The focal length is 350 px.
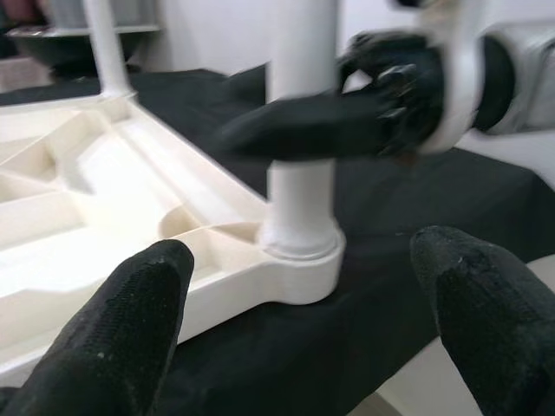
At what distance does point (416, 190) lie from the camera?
0.393 m

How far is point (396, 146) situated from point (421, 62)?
38 millimetres

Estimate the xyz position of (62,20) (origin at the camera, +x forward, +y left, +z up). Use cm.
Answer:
(96.3, 58.8, 51.4)

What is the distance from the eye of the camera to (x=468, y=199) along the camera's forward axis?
37.8 cm

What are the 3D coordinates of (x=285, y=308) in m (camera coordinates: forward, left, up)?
(0.239, -0.005, -0.069)

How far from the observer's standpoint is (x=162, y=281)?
0.080 meters

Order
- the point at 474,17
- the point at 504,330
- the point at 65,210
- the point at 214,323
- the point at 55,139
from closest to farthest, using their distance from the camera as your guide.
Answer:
the point at 504,330
the point at 474,17
the point at 214,323
the point at 65,210
the point at 55,139

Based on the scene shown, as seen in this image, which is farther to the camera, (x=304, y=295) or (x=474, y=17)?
(x=304, y=295)

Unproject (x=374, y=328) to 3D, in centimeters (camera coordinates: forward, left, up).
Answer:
(25.5, -7.0, -8.7)

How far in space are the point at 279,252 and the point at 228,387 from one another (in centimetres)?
8.3

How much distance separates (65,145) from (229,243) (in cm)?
29.8

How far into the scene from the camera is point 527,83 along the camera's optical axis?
0.534 feet

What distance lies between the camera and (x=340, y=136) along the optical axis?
14.9cm

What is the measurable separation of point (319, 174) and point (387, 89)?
6.5 cm

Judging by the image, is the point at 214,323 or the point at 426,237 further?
the point at 214,323

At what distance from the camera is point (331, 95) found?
0.506 feet

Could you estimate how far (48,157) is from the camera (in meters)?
0.393

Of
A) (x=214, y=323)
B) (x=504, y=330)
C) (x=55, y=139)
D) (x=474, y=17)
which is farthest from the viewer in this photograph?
(x=55, y=139)

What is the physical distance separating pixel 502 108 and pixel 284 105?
0.108 m

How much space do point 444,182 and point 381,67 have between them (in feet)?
0.939

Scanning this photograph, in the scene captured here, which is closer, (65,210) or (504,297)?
(504,297)

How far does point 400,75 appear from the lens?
15.4cm

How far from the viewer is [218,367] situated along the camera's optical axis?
0.206m
